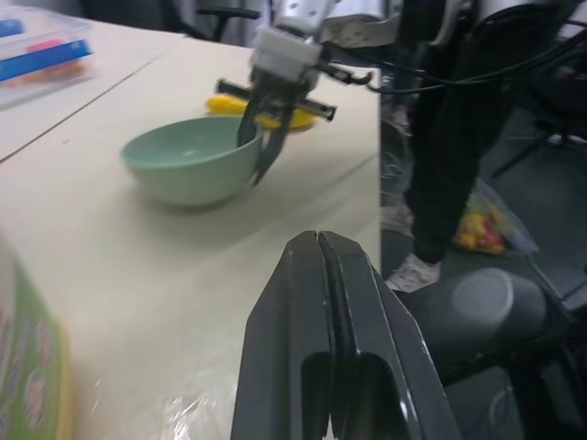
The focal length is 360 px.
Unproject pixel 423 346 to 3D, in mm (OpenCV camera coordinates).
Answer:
(22, 22, 62)

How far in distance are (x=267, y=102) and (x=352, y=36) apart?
0.302ft

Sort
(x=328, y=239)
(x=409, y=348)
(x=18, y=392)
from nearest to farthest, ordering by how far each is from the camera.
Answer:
(x=409, y=348) → (x=328, y=239) → (x=18, y=392)

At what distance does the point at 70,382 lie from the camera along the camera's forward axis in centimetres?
20.0

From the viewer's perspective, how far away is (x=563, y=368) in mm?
329

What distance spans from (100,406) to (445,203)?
86.8 cm

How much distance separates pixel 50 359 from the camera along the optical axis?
17.7 centimetres

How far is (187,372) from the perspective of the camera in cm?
21.3

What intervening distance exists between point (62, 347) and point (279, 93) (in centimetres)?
23.0

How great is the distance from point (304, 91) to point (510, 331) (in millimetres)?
309

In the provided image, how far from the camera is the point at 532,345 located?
36.2cm

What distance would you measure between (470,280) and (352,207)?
0.537 feet

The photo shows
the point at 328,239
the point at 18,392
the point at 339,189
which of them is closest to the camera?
the point at 328,239

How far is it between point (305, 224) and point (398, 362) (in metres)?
0.271

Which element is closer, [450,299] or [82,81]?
[450,299]

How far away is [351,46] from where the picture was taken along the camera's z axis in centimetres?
32.0

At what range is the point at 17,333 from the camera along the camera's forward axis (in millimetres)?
144

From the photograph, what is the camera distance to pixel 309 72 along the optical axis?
0.931 feet

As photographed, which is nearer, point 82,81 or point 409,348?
point 409,348

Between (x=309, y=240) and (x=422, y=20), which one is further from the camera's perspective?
(x=422, y=20)

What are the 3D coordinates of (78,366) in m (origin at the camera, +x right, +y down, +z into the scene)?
(-0.127, 0.086, 0.212)

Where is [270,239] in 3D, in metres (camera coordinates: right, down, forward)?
(-0.020, 0.016, 0.308)

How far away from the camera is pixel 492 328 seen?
36.5 cm
